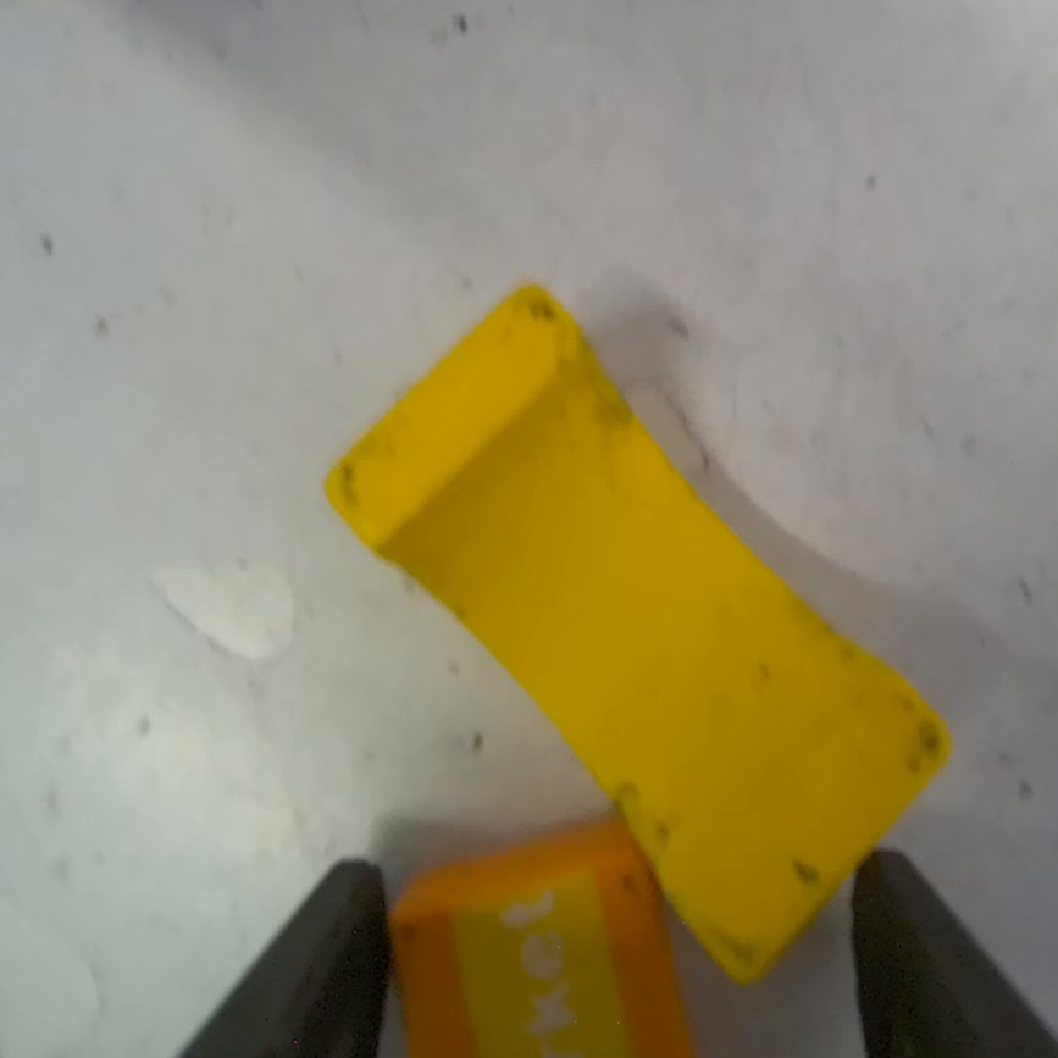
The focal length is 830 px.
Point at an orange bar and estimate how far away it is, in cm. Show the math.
Pixel: (547, 1032)
Opposite edges: (410, 1051), (678, 997)
Size in the image = √((678 - 410)² + (1051 - 997)²) = 273 px
Real size ≈ 2.8 cm
Distance = focal length × real size / size in the image = 830 × 2.8 / 273 = 8.5 cm
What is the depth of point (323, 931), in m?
0.081
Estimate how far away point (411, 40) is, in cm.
11.5
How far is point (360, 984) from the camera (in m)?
0.086
